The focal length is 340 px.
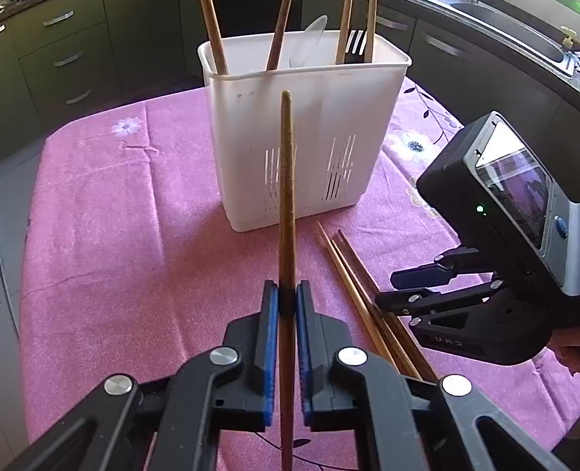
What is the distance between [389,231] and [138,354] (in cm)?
24.7

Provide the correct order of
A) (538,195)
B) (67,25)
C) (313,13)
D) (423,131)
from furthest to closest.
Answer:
(67,25) > (313,13) > (423,131) > (538,195)

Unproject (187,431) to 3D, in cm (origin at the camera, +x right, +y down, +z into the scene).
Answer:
(-2.0, 3.9, 5.6)

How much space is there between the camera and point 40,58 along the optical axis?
1047 mm

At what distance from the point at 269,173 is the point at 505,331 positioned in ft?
0.621

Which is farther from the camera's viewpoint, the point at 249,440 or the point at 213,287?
the point at 213,287

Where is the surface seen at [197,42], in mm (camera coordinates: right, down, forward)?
(-471, -973, 1459)

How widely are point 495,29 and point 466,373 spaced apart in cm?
78.0

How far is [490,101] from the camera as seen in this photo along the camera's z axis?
64.4 cm

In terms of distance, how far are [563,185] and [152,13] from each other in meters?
1.817

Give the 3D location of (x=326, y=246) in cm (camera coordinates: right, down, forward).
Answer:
(3.3, 1.0, 29.9)

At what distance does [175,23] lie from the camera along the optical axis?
1440 mm

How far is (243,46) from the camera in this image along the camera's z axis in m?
0.211

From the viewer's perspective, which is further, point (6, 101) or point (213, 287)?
point (6, 101)

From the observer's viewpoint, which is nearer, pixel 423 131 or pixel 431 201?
pixel 431 201

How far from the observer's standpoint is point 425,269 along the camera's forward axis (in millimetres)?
239

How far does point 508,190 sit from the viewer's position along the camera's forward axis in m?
0.122

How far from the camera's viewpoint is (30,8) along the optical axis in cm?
84.1

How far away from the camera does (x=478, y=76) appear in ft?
2.067

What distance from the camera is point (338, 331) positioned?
0.097m

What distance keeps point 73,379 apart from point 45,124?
1.662 meters

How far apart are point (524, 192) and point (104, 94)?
184.9cm

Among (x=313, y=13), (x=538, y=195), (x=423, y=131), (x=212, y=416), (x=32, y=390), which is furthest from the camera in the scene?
(x=313, y=13)
